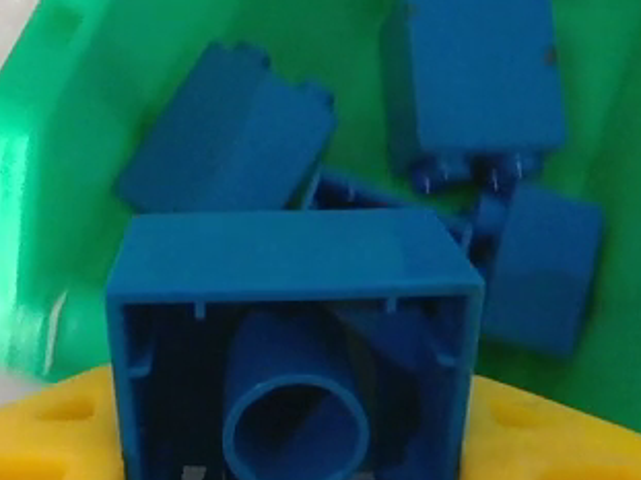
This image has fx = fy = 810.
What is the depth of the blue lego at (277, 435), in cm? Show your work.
Physical size ~ 3.0 cm
Edge pixels: (120, 435), (460, 435)
Size in pixels = 460 - 120 = 340 px
Depth = focal length * physical size / size in pixels = 810 * 3.0 / 340 = 7.1 cm
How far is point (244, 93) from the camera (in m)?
0.167
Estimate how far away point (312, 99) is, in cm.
16.7
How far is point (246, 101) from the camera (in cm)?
16.6
